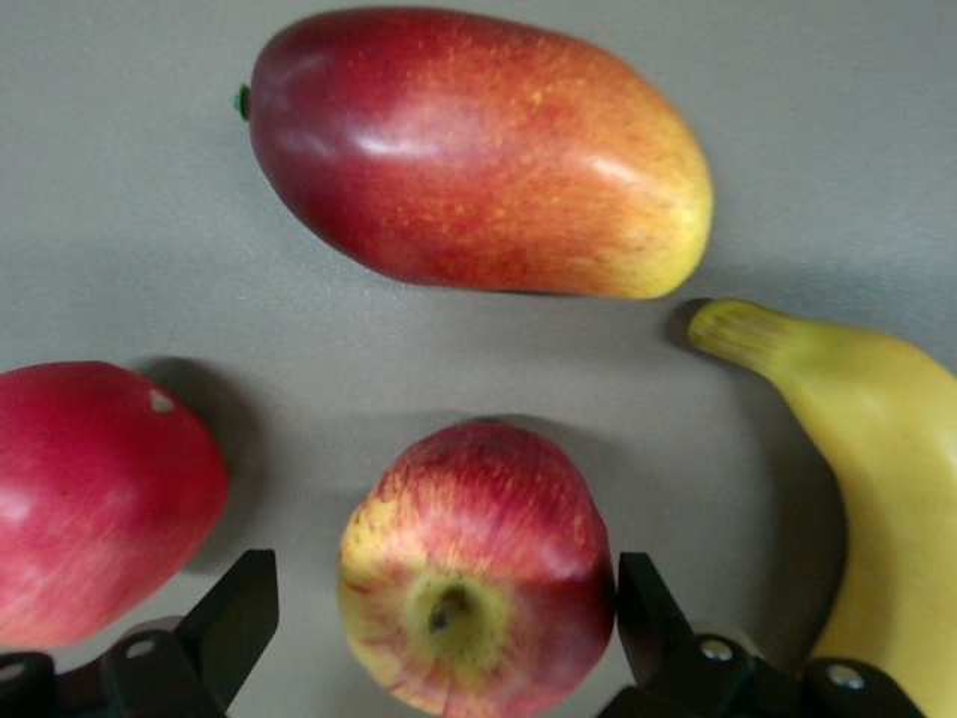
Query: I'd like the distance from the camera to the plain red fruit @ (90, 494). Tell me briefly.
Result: That's 142 millimetres.
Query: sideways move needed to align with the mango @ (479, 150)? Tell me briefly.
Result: Roughly 10 millimetres to the right for the mango @ (479, 150).
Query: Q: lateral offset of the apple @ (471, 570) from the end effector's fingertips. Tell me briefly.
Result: From here, 8 millimetres to the right.
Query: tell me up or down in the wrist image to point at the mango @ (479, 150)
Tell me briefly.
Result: Needs to go up.
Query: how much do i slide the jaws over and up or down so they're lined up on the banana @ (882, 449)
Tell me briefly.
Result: 114 millimetres to the right and 42 millimetres up, roughly.
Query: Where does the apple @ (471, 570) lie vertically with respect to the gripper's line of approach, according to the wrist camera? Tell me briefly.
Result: Move 18 millimetres up.
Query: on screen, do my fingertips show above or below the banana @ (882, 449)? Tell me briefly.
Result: The fingertips appear below the banana @ (882, 449) in the photo.
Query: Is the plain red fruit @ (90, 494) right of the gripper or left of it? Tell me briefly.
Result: Left!
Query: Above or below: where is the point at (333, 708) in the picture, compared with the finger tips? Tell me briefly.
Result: In the picture, the point at (333, 708) is below the finger tips.
